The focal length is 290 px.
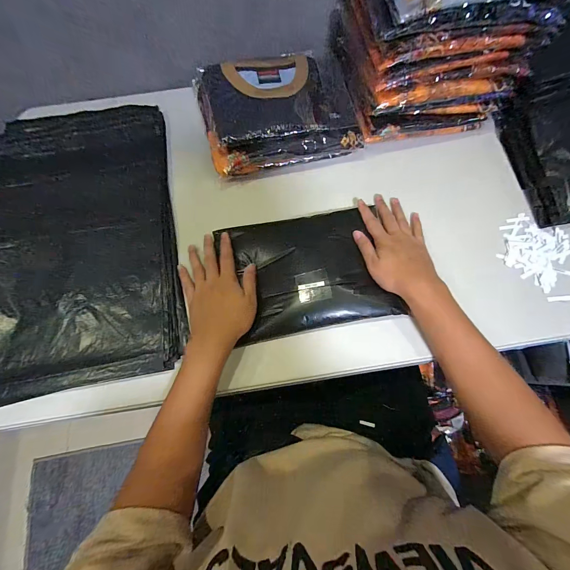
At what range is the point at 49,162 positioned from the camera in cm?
53.9

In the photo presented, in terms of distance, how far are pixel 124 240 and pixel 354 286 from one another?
0.378 meters

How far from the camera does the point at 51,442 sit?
112.6cm

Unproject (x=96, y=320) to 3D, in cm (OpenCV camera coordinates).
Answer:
(-28.3, 5.3, 45.7)

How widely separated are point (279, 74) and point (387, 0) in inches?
8.13

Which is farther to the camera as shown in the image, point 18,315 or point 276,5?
point 276,5

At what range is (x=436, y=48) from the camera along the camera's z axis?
14.91 inches

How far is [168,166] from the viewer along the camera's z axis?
545 mm

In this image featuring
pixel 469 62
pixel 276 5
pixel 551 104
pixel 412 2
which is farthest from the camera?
pixel 276 5

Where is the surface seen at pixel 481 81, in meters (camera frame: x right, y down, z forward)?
(0.313, -0.324, 0.440)

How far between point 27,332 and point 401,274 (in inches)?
21.75

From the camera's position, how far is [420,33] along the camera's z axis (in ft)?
1.178

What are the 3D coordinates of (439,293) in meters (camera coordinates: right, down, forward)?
(0.213, 0.011, 0.392)

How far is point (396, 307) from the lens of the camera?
419mm

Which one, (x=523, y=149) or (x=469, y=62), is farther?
(x=523, y=149)

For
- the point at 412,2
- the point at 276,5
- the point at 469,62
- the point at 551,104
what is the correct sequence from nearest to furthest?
the point at 412,2
the point at 469,62
the point at 551,104
the point at 276,5

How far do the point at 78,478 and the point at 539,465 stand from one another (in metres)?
1.330

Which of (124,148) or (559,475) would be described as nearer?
(559,475)

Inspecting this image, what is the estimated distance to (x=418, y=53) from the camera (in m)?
0.384

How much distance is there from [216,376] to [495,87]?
0.621 meters

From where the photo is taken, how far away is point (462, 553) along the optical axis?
24.3cm

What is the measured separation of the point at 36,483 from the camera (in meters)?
1.090

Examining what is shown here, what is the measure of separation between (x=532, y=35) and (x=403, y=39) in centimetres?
19.0
